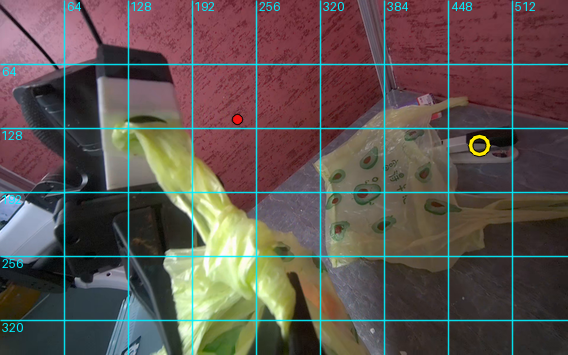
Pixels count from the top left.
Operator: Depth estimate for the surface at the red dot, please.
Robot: 618 mm
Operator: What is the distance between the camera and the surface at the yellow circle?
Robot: 385 mm
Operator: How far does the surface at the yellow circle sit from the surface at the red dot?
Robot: 578 mm
